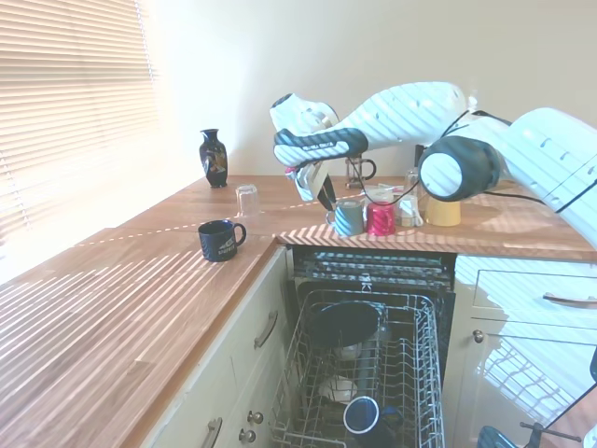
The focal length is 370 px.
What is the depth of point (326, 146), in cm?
75.0
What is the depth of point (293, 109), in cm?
89.0
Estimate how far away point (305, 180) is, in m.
0.958
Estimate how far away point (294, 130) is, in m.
0.829
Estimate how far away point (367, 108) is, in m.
0.691
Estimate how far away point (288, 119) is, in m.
0.910
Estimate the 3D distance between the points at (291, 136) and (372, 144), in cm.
19.1
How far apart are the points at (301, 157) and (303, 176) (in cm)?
14.2
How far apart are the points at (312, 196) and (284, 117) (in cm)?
21.6
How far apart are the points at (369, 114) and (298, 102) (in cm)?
26.0
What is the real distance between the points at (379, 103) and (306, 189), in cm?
34.6
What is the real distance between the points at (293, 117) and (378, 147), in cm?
27.3
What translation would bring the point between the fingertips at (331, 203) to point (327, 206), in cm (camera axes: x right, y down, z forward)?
-1.3, 0.9, -1.8
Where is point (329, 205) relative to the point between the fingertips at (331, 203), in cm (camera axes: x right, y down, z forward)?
-0.8, 0.7, -2.4
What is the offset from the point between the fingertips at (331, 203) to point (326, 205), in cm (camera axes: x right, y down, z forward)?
-1.8, 0.7, -1.9
